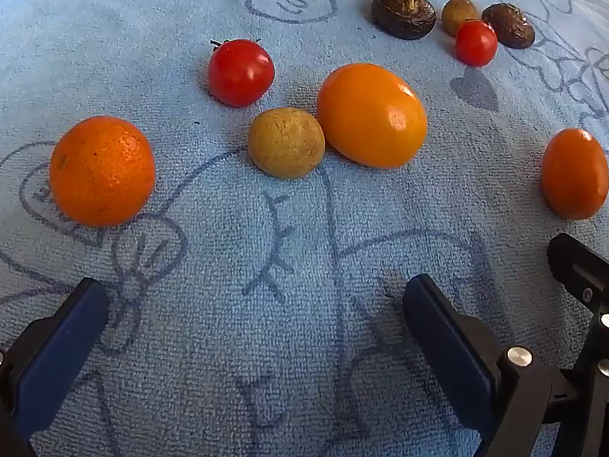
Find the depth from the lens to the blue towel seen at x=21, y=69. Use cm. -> 17.5 centimeters
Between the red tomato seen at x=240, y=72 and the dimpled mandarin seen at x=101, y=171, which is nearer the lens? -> the dimpled mandarin
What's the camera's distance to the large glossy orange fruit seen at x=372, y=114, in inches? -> 4.8 inches
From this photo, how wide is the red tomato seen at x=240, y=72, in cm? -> 2.8 centimeters
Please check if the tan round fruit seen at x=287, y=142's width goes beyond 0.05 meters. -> nope
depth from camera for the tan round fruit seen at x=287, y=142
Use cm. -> 12.1 centimeters
